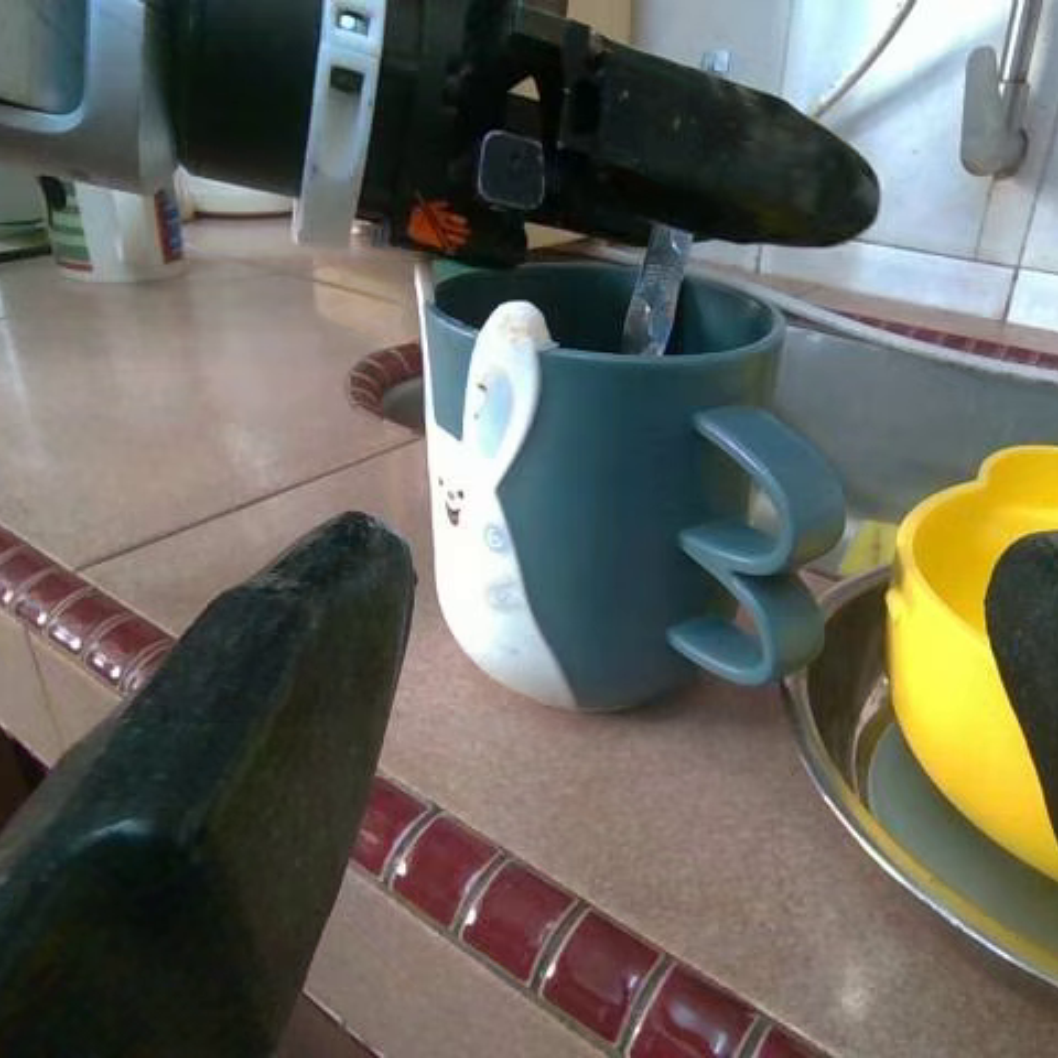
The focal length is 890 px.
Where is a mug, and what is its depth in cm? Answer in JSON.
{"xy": [598, 549], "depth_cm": 17.9}
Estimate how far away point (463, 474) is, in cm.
18.3
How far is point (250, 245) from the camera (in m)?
0.67
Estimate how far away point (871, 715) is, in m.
0.20
